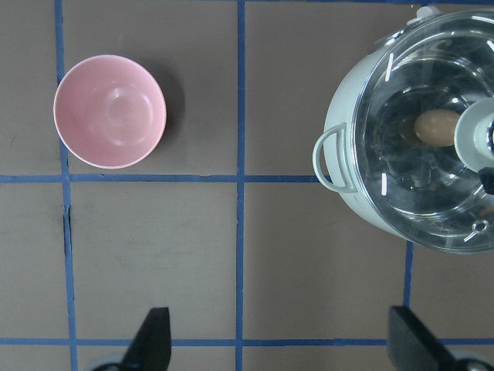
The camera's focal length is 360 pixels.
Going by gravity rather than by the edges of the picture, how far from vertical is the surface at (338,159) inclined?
9 deg

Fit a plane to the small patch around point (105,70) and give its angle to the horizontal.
61 deg

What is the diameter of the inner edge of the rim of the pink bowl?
127 millimeters

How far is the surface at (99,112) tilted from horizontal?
22 deg

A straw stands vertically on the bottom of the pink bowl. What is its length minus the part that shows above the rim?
49 millimeters

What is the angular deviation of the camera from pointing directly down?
6 deg

